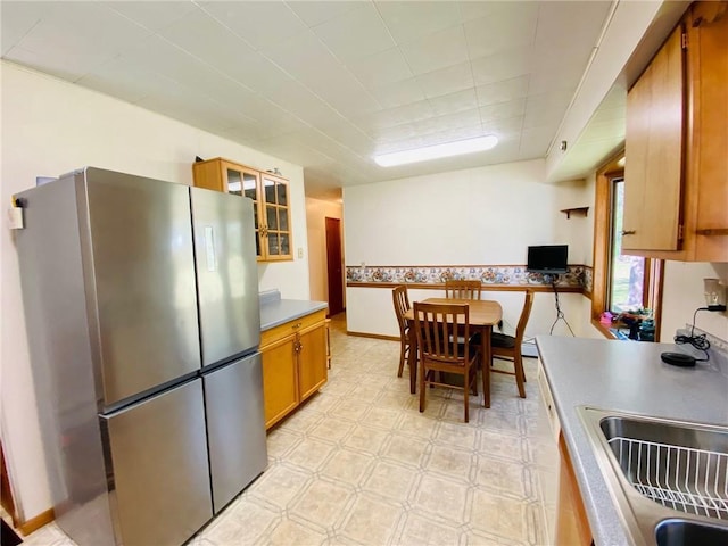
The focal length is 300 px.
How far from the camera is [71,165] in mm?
1687

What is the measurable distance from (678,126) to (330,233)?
574cm

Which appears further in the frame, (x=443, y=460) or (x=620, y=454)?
(x=443, y=460)

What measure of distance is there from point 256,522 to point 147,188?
1.73 metres

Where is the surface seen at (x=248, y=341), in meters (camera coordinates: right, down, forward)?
(-0.69, 0.41, 1.79)

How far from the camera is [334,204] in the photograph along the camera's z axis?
6.51 metres

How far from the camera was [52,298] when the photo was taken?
1.33m

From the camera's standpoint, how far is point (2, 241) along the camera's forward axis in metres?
1.46

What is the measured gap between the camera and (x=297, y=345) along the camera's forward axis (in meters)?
2.44

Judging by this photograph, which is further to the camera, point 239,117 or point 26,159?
point 239,117

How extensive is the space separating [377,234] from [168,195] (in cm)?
335

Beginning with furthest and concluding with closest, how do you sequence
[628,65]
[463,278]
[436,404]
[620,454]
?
[463,278] > [436,404] > [628,65] > [620,454]

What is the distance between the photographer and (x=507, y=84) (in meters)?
1.90

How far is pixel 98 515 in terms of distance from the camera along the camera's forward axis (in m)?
1.31

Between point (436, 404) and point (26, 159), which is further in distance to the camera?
point (436, 404)

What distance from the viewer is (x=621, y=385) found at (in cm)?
114

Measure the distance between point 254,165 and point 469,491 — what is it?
122 inches

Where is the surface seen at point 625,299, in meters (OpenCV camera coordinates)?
(2.32, 0.24, 2.67)

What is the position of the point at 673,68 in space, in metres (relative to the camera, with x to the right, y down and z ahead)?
(0.98, -0.65, 0.95)

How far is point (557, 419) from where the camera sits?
1.05 meters

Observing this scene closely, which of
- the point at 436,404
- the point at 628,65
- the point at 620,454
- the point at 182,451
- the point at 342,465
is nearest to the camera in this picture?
the point at 620,454

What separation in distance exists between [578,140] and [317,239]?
452 cm

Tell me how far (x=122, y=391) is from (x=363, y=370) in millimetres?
2529
